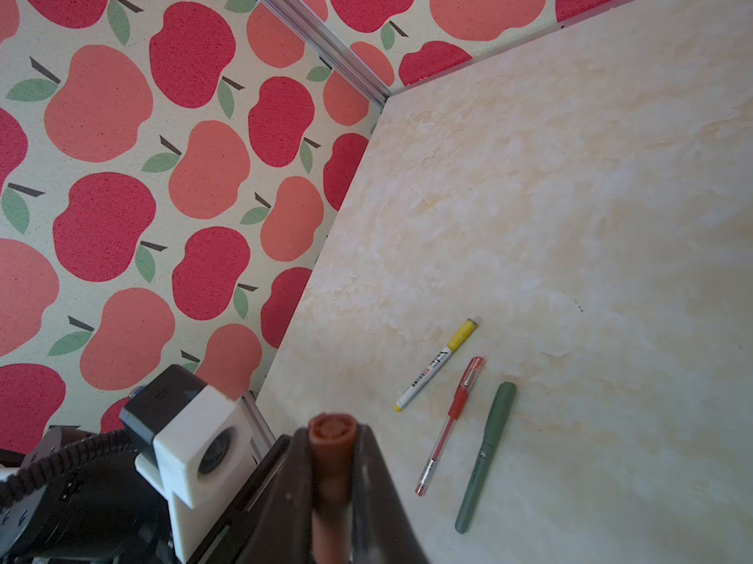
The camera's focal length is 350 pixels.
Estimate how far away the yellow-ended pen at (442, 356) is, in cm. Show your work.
True size ~ 14.2 cm
Endpoints: (396, 410), (473, 321)
Size in pixels = sqrt((473 - 396)**2 + (410 - 321)**2) = 118 px
Distance = focal length * true size / size in pixels = 350 * 14.2 / 118 = 42.1 cm
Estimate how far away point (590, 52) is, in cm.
43.3
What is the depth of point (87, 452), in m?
0.152
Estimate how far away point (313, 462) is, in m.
0.084
